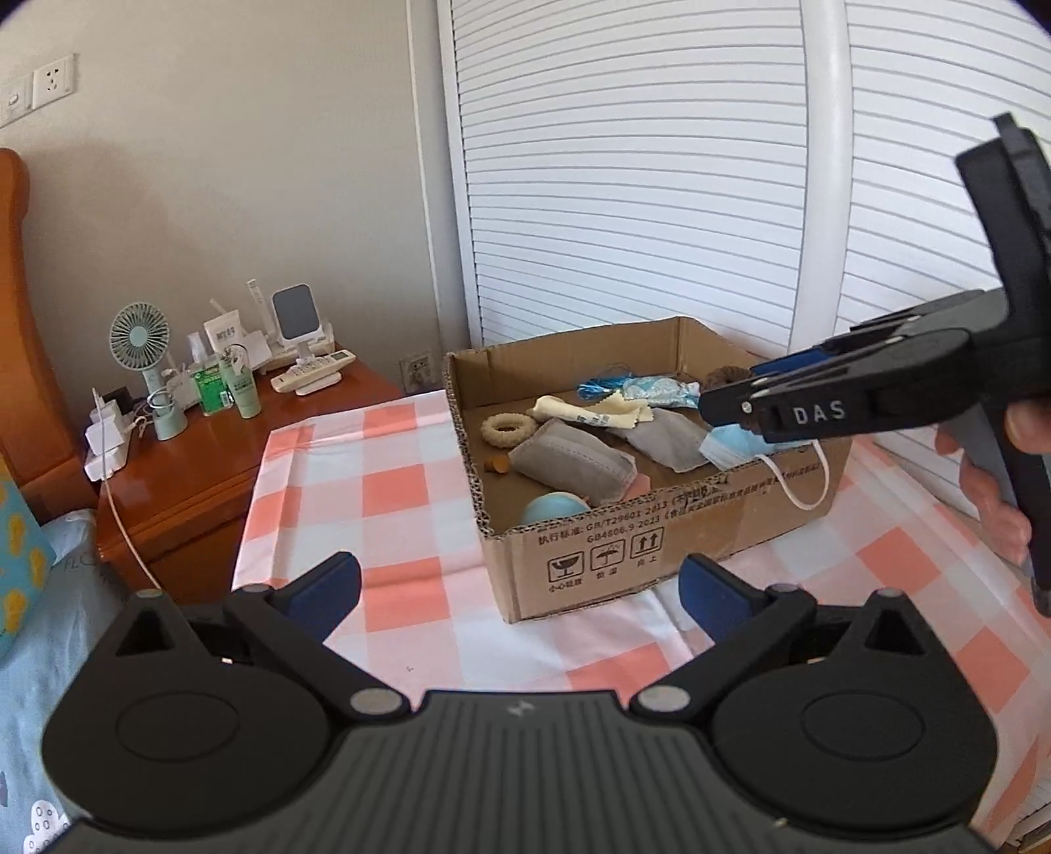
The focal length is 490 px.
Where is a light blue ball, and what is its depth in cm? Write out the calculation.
Pixel: (559, 502)
Opposite edges: (524, 512), (583, 499)
Span in the image = sqrt((583 - 524)^2 + (512 - 499)^2) = 60 px
True span: about 3.6 cm
Distance = focal length * true span / span in the image = 490 * 3.6 / 60 = 29.4 cm
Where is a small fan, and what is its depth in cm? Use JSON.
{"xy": [140, 333], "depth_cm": 55.4}
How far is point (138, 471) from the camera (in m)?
0.55
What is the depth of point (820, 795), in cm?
3.6
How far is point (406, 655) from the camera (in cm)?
26.8
